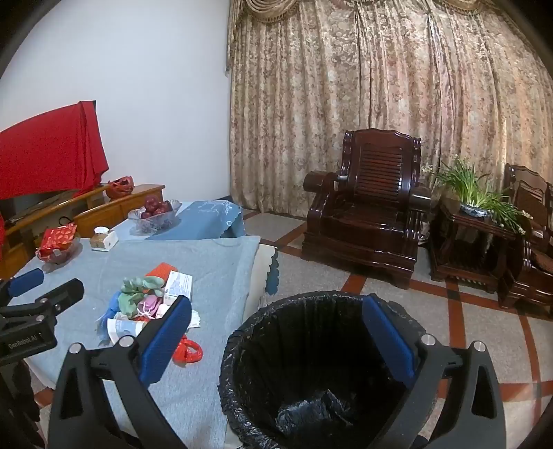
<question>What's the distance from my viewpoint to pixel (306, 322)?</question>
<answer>40 centimetres from the camera.</answer>
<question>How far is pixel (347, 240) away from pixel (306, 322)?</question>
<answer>Around 100 centimetres, point to point.</answer>
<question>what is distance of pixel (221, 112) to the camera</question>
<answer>Roughly 234 centimetres from the viewpoint.</answer>
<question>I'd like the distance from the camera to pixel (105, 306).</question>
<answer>Roughly 38 centimetres from the viewpoint.</answer>
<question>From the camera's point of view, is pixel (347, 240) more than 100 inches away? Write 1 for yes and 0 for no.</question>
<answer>0</answer>
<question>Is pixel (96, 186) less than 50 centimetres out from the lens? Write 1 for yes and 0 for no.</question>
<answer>0</answer>
